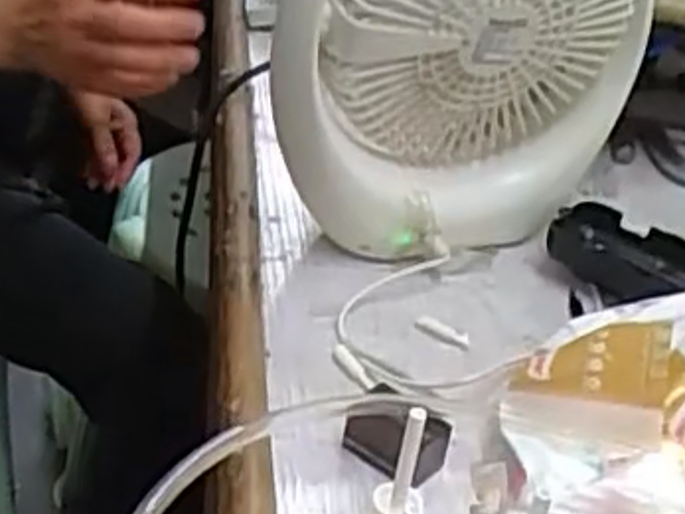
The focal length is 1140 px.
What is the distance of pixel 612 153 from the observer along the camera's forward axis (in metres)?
0.743

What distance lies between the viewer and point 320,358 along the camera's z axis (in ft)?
1.790

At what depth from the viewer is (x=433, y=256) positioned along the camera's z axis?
0.607 m

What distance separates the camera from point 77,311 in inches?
36.36

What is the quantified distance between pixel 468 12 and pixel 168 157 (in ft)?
2.439

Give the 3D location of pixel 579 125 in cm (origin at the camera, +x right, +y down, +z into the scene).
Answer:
(12.8, -7.1, 61.9)

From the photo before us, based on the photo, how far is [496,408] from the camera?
49.2cm

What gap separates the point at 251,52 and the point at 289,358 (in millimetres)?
387

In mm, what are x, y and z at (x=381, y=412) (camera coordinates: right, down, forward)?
(16, 63, 472)

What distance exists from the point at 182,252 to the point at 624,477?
2.446 ft

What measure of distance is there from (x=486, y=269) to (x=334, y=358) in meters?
0.117

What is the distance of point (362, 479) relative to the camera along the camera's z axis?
1.560 feet

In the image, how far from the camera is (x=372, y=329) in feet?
1.863

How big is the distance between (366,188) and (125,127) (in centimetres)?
60.5

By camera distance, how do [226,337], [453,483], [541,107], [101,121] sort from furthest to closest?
[101,121], [541,107], [226,337], [453,483]

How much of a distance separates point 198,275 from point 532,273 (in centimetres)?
53.8

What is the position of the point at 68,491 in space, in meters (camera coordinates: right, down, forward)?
(-0.333, 0.284, 1.387)

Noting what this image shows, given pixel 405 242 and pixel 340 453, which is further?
pixel 405 242

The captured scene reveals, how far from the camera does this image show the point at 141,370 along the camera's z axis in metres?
0.915

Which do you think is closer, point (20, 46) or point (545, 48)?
point (545, 48)

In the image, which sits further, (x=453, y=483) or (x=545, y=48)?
(x=545, y=48)

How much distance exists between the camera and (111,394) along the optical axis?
93.4 cm

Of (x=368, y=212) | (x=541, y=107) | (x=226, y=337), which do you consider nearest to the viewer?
(x=226, y=337)
